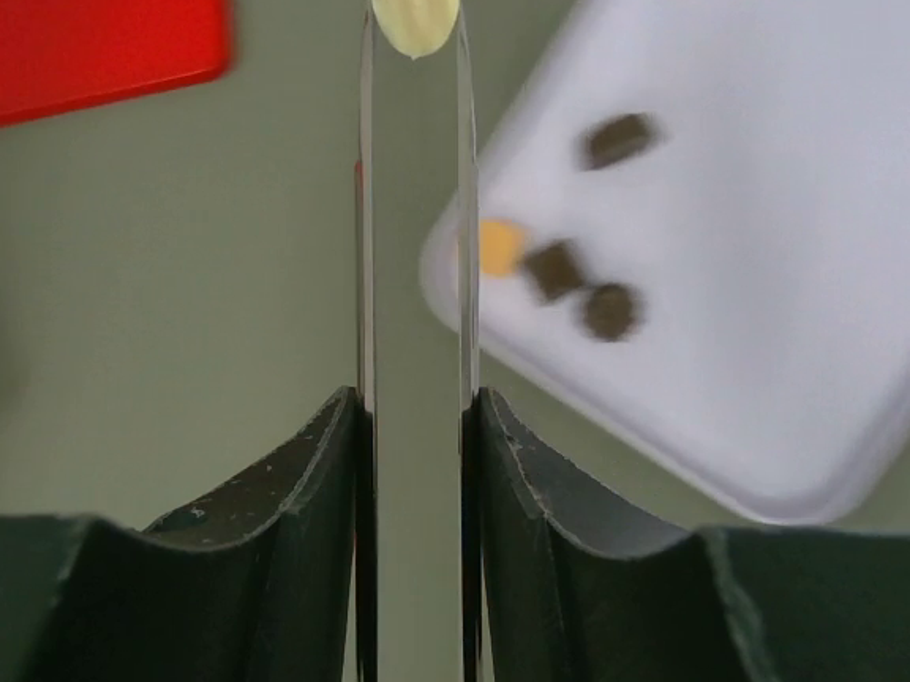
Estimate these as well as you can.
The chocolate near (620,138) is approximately 19 mm in width.
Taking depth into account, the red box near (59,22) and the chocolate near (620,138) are 347 mm apart.
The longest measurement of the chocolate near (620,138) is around 33 mm.
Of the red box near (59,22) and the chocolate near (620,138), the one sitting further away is the red box.
